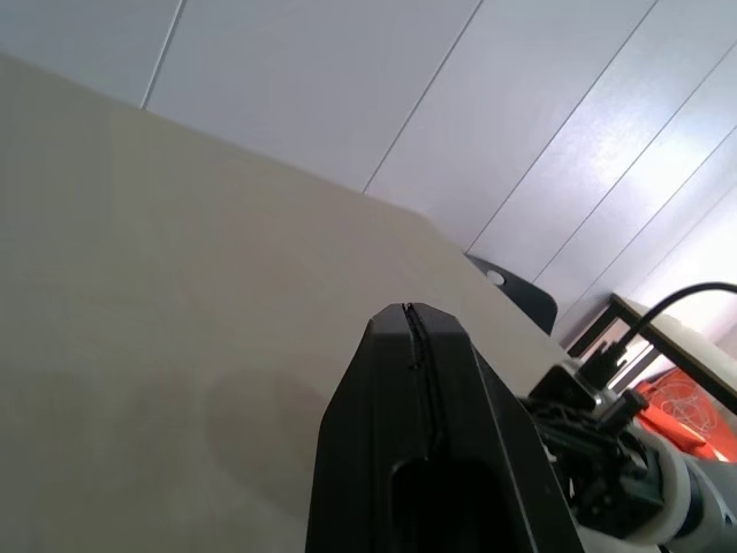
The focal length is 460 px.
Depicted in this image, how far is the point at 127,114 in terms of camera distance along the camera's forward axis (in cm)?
49.9

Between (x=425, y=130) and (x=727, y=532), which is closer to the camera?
(x=727, y=532)

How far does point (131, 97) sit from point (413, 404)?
1.957ft

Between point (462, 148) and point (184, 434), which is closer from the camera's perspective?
point (184, 434)

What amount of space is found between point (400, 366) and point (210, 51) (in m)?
0.58

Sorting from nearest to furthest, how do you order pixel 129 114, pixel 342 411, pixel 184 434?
pixel 342 411 → pixel 184 434 → pixel 129 114

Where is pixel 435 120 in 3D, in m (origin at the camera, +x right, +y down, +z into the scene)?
(0.116, -0.271, 0.775)

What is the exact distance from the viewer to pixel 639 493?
0.768 feet

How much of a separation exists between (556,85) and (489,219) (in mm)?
290

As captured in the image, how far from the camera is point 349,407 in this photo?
0.07 m

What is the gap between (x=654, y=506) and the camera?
236 mm

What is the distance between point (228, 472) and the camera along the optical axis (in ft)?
0.70

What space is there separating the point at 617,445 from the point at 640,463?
16 millimetres

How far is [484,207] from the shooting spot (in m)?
0.96

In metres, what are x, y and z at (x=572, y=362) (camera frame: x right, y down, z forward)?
(0.135, 0.056, 0.296)

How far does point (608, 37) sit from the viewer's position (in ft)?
2.72

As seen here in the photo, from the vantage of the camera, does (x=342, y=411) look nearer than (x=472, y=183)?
Yes

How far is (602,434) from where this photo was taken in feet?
0.79

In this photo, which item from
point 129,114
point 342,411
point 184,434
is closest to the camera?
point 342,411

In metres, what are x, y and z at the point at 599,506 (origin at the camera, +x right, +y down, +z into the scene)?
(0.125, 0.123, 0.240)

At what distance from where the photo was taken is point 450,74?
73.1 centimetres

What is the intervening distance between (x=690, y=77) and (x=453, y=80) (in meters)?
0.64
